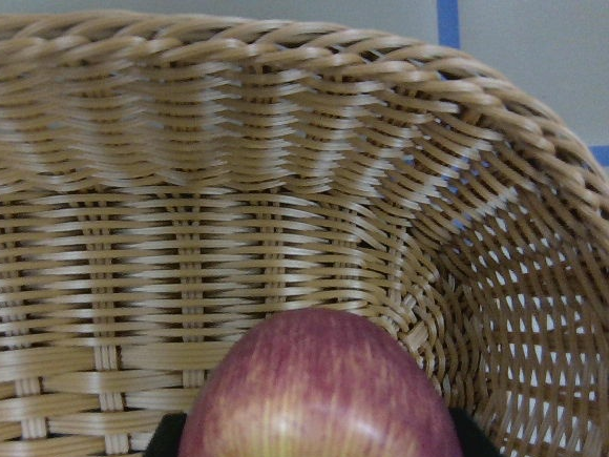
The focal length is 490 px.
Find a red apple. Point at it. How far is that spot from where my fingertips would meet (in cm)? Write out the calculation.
Where the fingertips would meet: at (311, 428), depth ≈ 16.0 cm
Red apple: at (321, 410), depth ≈ 11.3 cm
Forward = object depth − fingertip depth = 11.3 − 16.0 = -4.7 cm
Right of the fingertips ≈ -0.1 cm
Down from the fingertips ≈ -2.1 cm
Straight-line distance = √(forward² + right² + down²) = √((-4.7)² + (-0.1)² + (-2.1)²) = 5.1 cm
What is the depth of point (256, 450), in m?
0.11
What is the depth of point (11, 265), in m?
0.18
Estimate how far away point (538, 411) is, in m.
0.19
